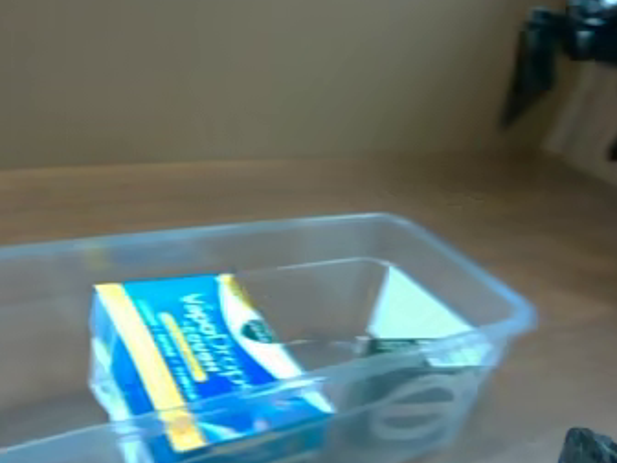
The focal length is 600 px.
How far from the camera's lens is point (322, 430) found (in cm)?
27.6

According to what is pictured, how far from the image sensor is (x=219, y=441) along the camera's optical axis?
23.5 cm

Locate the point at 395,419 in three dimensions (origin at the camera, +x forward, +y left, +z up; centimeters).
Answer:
(31.1, -4.5, -9.8)

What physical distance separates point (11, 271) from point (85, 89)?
350 millimetres

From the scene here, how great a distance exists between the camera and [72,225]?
1.660 feet

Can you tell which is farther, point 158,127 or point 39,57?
point 158,127

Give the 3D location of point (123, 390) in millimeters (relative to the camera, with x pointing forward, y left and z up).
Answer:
(274, 87, -75)

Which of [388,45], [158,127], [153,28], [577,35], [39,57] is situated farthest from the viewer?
[388,45]

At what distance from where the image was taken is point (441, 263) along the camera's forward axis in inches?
14.97

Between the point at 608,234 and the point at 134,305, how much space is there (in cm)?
64.9

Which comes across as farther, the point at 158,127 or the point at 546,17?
the point at 158,127

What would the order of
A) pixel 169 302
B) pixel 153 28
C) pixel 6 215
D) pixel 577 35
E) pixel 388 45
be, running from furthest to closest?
1. pixel 388 45
2. pixel 153 28
3. pixel 6 215
4. pixel 577 35
5. pixel 169 302

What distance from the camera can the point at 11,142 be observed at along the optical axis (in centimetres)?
56.8

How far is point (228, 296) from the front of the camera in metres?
0.32

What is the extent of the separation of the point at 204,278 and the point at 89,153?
0.35m

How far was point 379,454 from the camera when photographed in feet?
1.06

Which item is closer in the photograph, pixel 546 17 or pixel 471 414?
pixel 471 414

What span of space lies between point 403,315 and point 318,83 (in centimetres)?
41.1

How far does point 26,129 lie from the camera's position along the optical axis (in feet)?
1.87

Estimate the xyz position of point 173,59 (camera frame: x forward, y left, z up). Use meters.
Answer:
(0.616, 0.141, 0.178)

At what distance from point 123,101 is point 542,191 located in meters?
0.58

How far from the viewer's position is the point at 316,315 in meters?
0.42

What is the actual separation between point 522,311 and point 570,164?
0.76 meters
